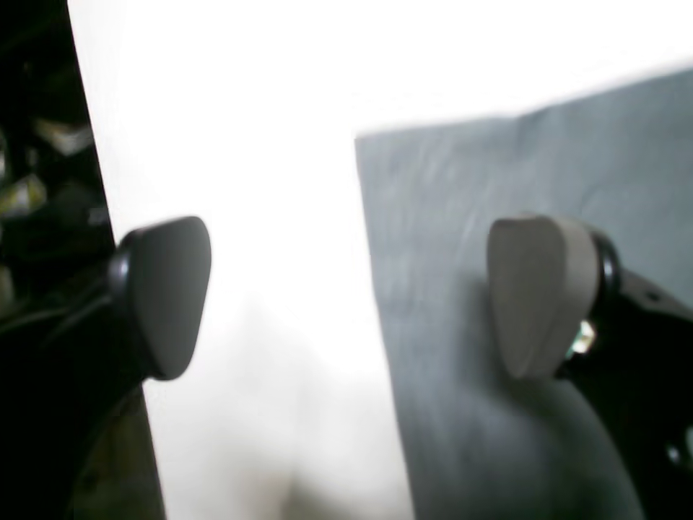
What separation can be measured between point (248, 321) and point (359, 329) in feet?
0.215

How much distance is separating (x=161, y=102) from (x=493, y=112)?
179mm

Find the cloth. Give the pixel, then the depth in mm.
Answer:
[611,216], 144 mm

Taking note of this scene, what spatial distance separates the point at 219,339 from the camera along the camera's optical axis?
0.749ft

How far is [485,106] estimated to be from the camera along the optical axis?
158mm

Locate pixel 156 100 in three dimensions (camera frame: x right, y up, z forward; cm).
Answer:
(-10.7, 9.0, 22.5)

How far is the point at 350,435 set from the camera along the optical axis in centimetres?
20.2

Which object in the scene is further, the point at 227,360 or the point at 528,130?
the point at 227,360

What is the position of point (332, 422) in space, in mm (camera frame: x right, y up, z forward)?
(-7, -85, 206)

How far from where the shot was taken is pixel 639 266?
0.469 ft

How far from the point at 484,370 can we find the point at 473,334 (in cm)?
1.7

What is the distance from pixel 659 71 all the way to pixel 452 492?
0.636 ft

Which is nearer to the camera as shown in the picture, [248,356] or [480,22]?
[480,22]

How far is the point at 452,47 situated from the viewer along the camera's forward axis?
0.526 feet

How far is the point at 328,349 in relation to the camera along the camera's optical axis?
0.658 ft

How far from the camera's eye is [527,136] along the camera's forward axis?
153mm

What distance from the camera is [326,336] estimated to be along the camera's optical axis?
0.201 meters
